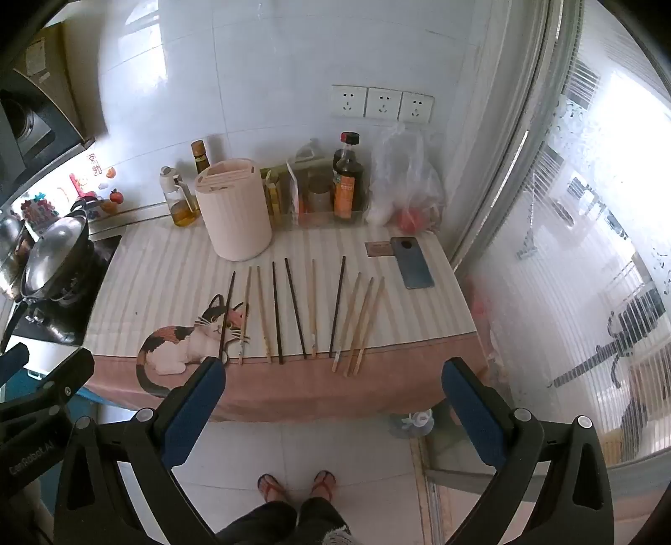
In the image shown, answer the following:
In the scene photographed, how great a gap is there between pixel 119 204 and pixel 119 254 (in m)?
0.205

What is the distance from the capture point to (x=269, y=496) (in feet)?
2.954

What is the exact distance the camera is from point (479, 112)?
18.62 inches

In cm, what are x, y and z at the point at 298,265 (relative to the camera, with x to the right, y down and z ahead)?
(-8.9, -4.9, 65.7)

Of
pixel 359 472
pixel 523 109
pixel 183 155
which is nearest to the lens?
pixel 523 109

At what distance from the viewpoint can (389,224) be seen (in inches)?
29.50

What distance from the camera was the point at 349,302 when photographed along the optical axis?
60.2 centimetres

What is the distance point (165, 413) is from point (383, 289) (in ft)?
1.932

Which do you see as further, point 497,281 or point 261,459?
point 261,459

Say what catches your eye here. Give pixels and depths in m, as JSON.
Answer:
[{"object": "holder", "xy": [233, 209], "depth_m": 0.532}, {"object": "bench", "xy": [293, 390], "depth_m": 0.482}, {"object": "cat-print mat", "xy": [167, 260], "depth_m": 0.652}, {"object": "chopsticks", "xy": [295, 309], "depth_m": 0.586}]

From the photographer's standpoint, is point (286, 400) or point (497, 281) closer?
point (286, 400)

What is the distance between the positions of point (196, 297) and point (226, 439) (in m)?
0.963

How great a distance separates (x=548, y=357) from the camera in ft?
1.443

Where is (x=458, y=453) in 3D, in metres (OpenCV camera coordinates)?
(0.503, 0.680, 0.786)

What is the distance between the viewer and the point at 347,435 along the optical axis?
3.816 feet

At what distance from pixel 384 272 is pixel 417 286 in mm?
93

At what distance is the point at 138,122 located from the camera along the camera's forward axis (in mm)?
481

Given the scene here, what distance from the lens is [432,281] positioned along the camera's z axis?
2.129ft
